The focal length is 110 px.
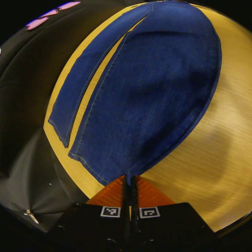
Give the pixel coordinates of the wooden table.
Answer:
[241,140]

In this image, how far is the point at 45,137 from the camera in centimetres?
45.9

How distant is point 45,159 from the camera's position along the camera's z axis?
1.389 ft

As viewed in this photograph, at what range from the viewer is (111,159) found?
16.5 centimetres

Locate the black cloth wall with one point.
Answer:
(13,115)

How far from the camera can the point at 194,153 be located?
3.90 inches

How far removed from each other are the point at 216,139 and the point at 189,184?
0.212 feet

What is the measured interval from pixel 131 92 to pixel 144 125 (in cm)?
5.7

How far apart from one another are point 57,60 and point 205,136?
23.50 inches

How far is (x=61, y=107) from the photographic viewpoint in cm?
31.5

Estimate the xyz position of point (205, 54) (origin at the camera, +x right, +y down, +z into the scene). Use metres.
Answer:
(0.094, -0.100, 0.083)

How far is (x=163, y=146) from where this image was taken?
118mm

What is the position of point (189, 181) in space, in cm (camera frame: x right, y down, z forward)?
(7.0, 7.1, 9.6)

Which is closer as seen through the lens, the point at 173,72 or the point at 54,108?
the point at 173,72

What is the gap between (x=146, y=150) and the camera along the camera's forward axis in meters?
0.131

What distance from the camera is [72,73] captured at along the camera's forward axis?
30.6 cm

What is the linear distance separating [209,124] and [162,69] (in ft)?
0.315

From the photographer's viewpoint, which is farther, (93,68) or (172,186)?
(93,68)

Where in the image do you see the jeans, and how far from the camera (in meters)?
[140,97], 0.141 meters

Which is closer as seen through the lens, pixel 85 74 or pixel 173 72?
pixel 173 72
